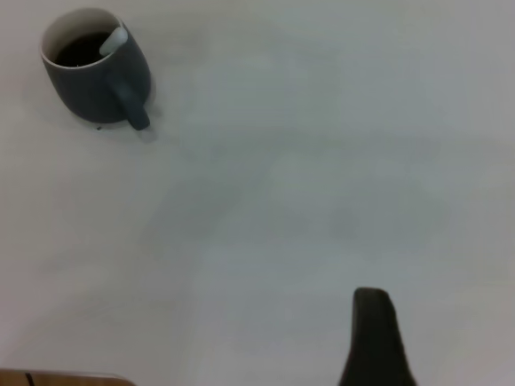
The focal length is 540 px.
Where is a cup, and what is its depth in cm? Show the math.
Position in the image: (93, 80)
Edge pixels: (58, 94), (142, 53)
Span in the image = √((142 − 58)² + (94 − 53)²) = 93 px
True span ≈ 9.5 cm
Depth = focal length × true span / span in the image = 540 × 9.5 / 93 = 55.2 cm
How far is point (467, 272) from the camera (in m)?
0.507
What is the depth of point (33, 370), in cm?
47.1
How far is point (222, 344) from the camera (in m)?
0.477
